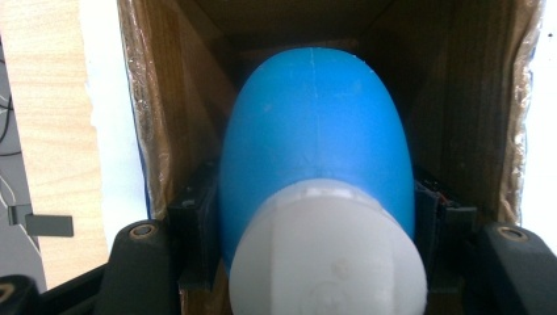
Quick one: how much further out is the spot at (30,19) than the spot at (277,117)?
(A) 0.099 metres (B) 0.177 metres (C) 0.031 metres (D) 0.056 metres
B
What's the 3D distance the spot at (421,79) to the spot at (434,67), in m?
0.010 metres
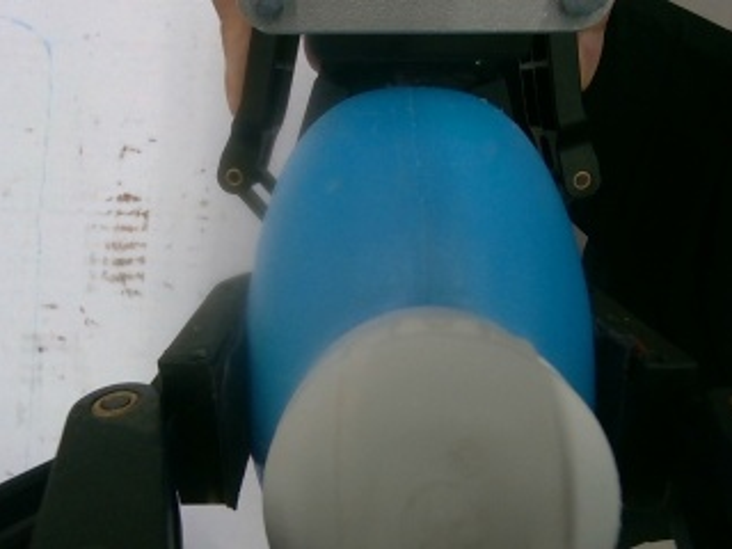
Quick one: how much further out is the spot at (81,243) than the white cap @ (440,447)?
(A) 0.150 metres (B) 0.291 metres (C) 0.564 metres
B
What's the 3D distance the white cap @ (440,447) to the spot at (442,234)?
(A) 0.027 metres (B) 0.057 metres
A
